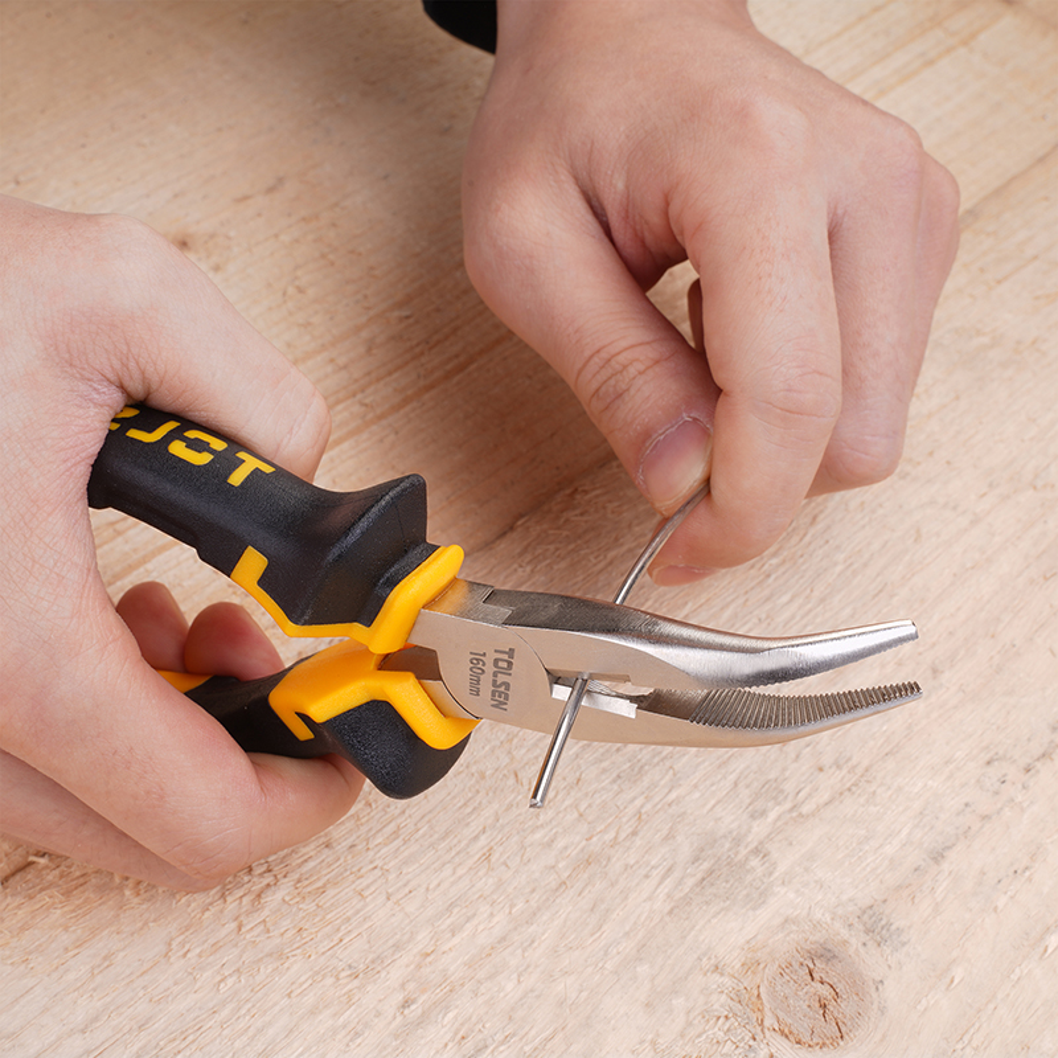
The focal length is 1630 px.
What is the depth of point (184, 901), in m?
0.25
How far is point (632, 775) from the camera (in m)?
0.26
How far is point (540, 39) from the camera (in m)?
0.29
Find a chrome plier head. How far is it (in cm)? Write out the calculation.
Position in the image: (634, 671)
Endpoints: (396, 655), (919, 694)
Span in pixels = √((919 - 396)² + (694 - 655)²) = 524 px
Actual span ≈ 7.0 cm
Distance = focal length × actual span / span in pixels = 1630 × 7.0 / 524 = 21.8 cm
